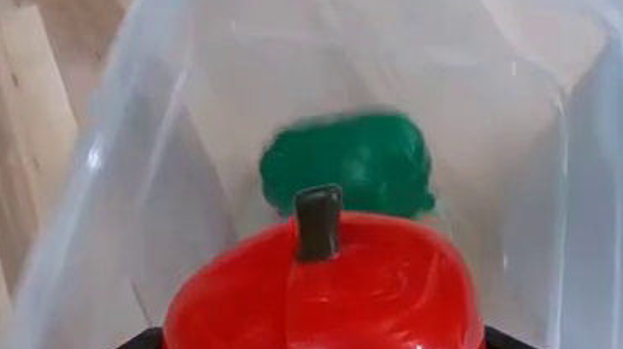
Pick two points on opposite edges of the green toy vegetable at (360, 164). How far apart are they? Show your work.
Physical span ≈ 5.4 cm
Edges: (259, 164), (430, 164)
Span in the image = 430 − 259 = 171 px
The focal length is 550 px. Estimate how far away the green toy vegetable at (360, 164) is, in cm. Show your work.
Depth = focal length × physical span ÷ span in the image = 550 × 5.4 ÷ 171 = 17.4 cm
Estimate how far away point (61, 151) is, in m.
0.219
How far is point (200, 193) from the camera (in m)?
0.209
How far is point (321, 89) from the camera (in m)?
0.221
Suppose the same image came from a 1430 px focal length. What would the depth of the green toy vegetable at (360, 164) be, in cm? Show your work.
Depth = focal length × physical span ÷ span in the image = 1430 × 5.4 ÷ 171 = 45.2 cm
